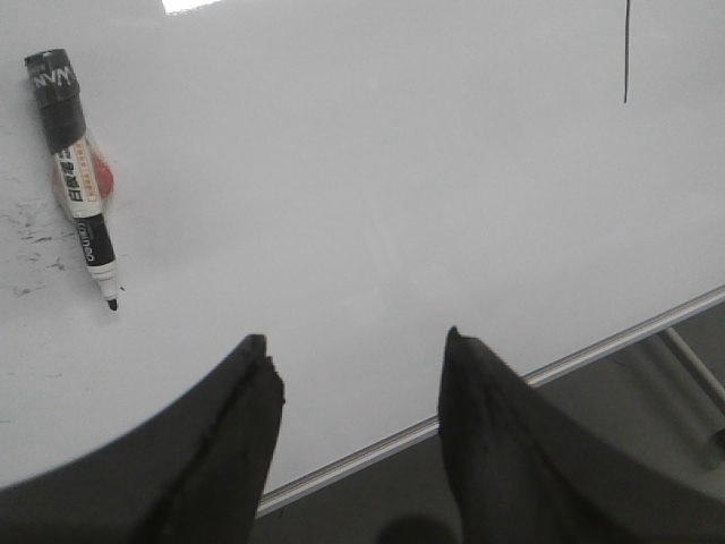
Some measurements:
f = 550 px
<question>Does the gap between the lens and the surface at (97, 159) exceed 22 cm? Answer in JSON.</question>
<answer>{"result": true}</answer>
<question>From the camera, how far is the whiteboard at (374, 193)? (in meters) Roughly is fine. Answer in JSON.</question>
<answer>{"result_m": 0.37}</answer>
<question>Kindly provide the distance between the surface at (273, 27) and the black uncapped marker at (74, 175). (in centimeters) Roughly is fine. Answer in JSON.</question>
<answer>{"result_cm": 13}</answer>
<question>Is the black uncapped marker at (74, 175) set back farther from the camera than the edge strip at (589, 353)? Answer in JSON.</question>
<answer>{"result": false}</answer>
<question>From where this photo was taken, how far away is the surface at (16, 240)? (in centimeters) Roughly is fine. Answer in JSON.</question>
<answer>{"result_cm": 31}</answer>
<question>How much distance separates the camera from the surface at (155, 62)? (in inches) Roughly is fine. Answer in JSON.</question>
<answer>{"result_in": 12}</answer>
